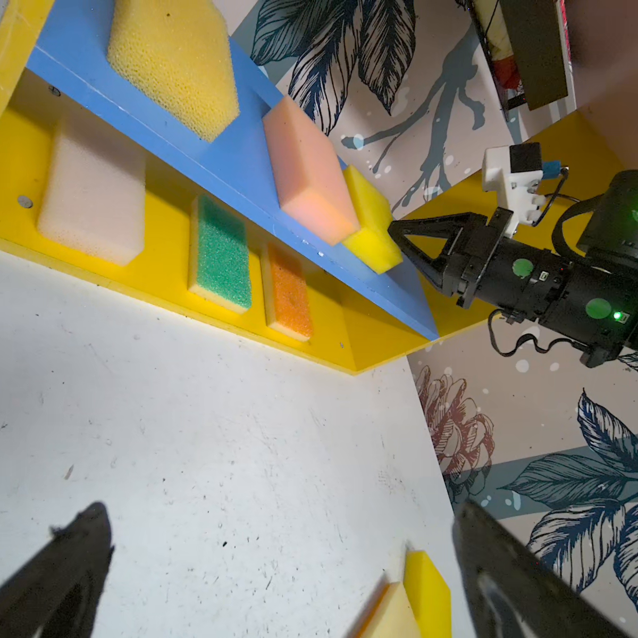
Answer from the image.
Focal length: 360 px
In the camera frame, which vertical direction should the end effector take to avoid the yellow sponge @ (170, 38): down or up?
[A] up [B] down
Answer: B
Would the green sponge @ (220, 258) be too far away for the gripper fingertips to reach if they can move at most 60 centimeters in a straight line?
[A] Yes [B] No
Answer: B
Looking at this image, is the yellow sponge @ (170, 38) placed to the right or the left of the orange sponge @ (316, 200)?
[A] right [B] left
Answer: B
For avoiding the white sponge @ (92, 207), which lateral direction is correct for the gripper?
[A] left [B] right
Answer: B
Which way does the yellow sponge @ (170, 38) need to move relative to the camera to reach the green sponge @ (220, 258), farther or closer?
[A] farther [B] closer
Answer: A
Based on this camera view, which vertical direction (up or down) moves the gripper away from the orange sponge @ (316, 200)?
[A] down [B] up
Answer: A
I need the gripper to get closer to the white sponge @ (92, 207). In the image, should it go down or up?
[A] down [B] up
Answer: B
